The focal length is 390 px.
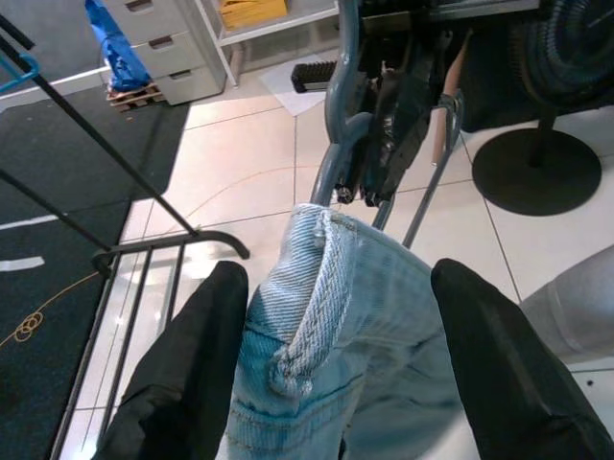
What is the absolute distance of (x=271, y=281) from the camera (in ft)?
0.320

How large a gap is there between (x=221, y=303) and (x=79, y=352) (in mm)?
1206

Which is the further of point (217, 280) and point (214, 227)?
point (214, 227)

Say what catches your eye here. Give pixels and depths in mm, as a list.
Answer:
- denim hem (317, 306): 89 mm

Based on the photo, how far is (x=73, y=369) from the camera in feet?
3.404

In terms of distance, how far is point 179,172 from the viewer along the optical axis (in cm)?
139.0

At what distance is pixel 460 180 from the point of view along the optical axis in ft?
3.627

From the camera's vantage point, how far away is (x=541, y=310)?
446 mm

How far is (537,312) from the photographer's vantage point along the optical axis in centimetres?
45.4

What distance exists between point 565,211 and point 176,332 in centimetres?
113.0

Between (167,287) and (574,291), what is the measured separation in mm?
995

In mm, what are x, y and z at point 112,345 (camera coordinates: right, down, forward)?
(-539, 323, 1054)

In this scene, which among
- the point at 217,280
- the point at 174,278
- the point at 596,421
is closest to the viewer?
the point at 596,421

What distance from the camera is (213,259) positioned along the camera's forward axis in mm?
1134

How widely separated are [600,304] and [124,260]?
1.200 m

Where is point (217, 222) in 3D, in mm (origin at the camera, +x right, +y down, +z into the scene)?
(-289, -15, 1211)

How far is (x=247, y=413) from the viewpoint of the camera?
0.091 m

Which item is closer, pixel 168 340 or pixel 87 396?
pixel 168 340
